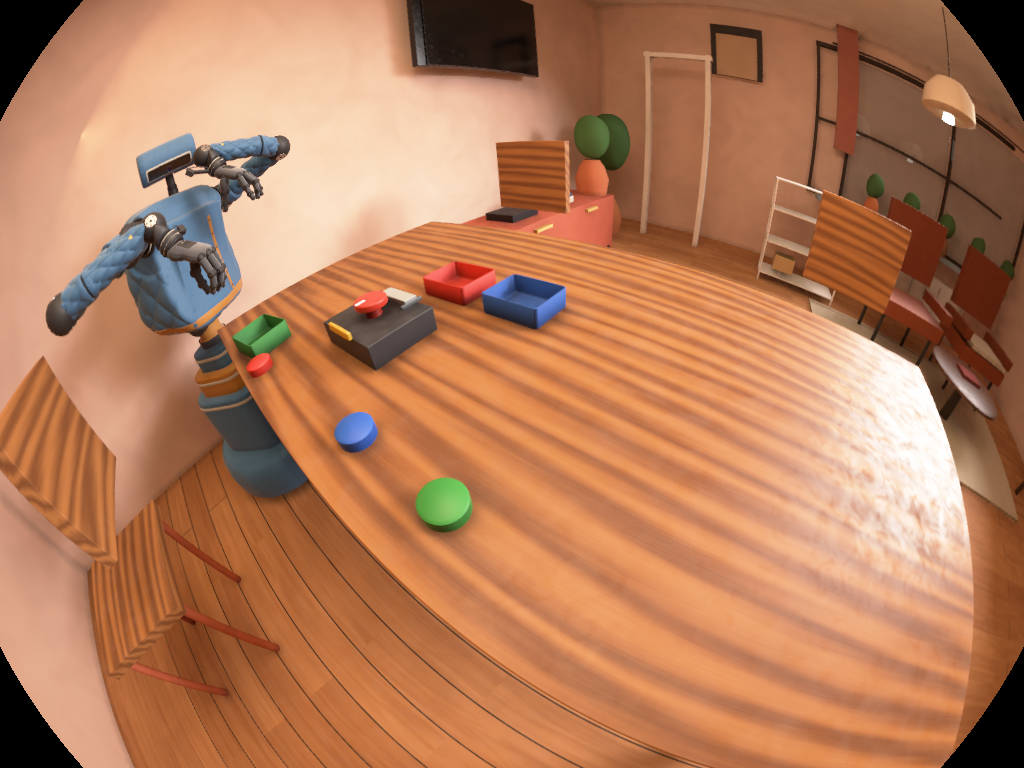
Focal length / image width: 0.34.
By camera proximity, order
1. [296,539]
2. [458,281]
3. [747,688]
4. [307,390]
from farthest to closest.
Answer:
1. [296,539]
2. [458,281]
3. [307,390]
4. [747,688]

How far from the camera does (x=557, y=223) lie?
84.72 inches

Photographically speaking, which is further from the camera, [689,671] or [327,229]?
[327,229]

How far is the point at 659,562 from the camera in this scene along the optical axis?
29.4cm

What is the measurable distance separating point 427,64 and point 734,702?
99.42 inches

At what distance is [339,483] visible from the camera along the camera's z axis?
1.282 ft

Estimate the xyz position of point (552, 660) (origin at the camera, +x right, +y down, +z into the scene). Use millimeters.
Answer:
(35, 241, 234)

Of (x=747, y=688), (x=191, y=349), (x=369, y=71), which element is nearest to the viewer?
(x=747, y=688)

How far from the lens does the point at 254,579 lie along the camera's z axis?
0.899 m

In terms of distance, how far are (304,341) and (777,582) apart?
89.9 centimetres

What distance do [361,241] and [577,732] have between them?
2380 mm

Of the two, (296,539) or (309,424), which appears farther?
(296,539)

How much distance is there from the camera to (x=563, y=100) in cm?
259.6

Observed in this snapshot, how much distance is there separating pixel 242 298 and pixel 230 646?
1.546 metres

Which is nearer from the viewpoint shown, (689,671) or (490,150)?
(689,671)

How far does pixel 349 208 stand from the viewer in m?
1.628

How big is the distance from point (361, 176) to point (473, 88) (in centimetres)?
112.5

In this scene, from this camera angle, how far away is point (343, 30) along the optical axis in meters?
0.989

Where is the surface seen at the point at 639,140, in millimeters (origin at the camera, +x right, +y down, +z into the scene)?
(1482, -2830, 3152)

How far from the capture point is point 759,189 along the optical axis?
8.652ft

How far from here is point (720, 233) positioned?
3.238 metres

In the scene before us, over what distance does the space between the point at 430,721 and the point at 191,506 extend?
1.477 metres

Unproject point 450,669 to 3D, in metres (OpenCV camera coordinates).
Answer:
(-0.174, 0.805, 0.736)
